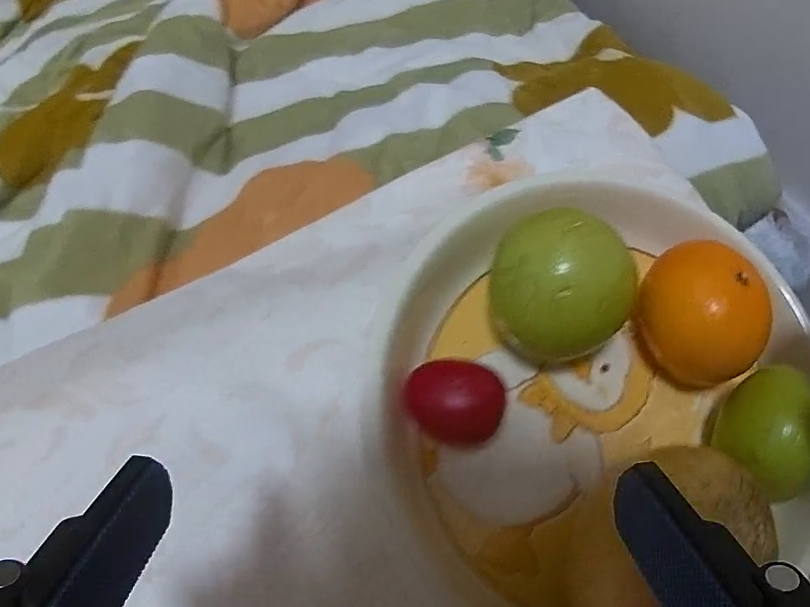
Of the orange @ (701, 315) and the striped flowered quilt @ (105, 122), the more distant from the viewpoint is the striped flowered quilt.
From the image, the width of the red fruit @ (453, 400) is estimated at 3.3 cm.
Measured point to point, the tan fruit @ (611, 597) and the orange @ (701, 315) are 10.3 cm apart.
The straight-line distance between the red fruit @ (453, 400) and the striped flowered quilt @ (105, 122) is 42.1 cm.
The red fruit @ (453, 400) sits 16.5 cm from the camera.
